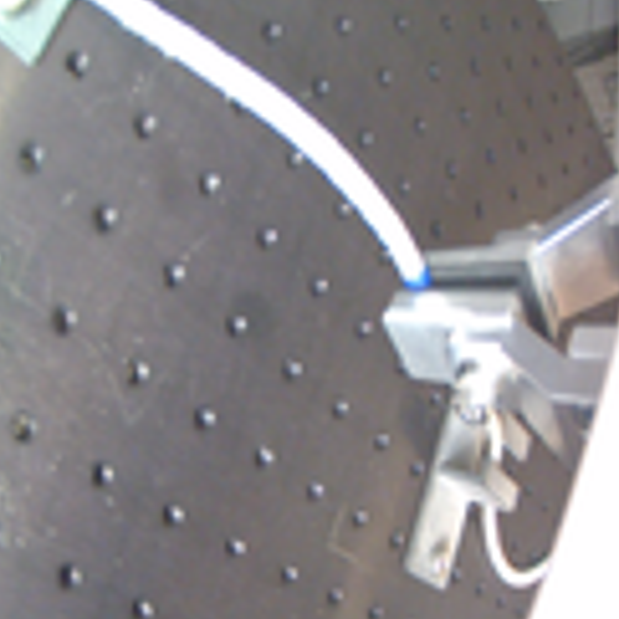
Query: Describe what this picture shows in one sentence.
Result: A dark surface covered in a regular grid of holes fills most of the view, with a thick white cable or tube curving across it to a silver metal assembly on the right.
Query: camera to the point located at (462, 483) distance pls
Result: 21.2cm
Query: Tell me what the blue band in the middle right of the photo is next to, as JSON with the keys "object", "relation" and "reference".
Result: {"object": "blue band", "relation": "next to", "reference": "silver metal block"}
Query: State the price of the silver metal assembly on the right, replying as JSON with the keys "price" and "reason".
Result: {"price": null, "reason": "The photo doesn't show what the assembly costs, so I can't tell."}
